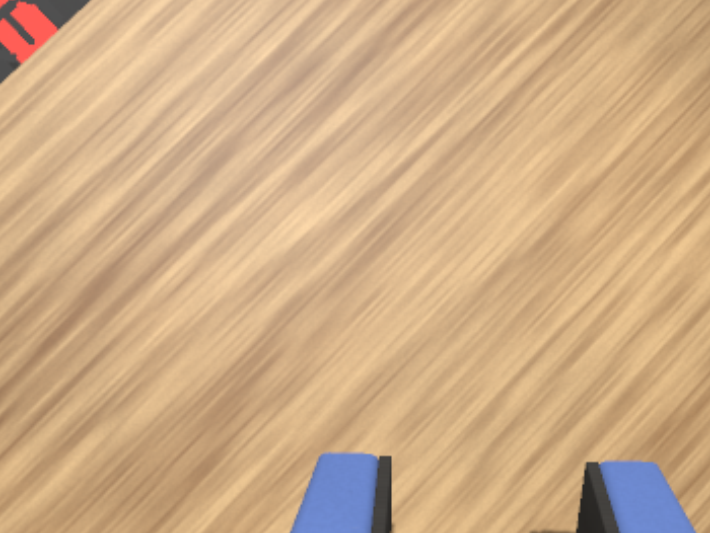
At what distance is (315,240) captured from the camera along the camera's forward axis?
17.9 cm

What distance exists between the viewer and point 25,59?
0.181 meters

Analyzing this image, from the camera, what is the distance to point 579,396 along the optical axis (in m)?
0.177

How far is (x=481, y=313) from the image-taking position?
7.03 inches

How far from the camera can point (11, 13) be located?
18.2cm

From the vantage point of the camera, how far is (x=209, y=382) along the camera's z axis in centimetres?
17.4
